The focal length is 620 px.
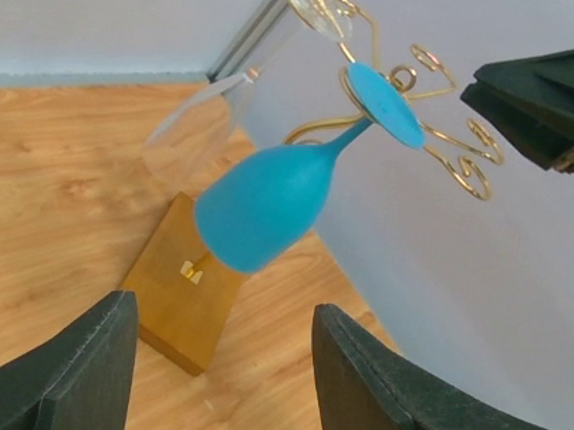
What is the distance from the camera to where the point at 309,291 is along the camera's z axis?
84.4 centimetres

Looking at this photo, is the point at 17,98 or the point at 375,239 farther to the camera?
the point at 375,239

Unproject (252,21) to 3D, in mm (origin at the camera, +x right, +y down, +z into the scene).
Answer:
(-59, -309, 990)

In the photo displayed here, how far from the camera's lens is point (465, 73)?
853mm

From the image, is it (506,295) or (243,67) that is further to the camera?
(243,67)

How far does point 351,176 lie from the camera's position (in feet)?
3.18

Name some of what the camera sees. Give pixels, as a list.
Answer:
- rack [449, 153]

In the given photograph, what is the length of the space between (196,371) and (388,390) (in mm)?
559

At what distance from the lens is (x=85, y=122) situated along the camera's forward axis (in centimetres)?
74.7

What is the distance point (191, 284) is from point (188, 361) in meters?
0.09

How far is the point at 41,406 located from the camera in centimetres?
7.6

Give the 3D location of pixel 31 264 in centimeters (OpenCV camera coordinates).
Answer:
(-25.0, 4.9, 57.6)

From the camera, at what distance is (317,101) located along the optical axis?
3.209 ft

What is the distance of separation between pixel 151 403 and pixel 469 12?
2.086 ft

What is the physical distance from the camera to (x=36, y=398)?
78 mm

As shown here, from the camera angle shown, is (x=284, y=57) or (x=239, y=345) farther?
(x=284, y=57)

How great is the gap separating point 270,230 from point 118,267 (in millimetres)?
246

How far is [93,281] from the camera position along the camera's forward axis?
2.004 feet
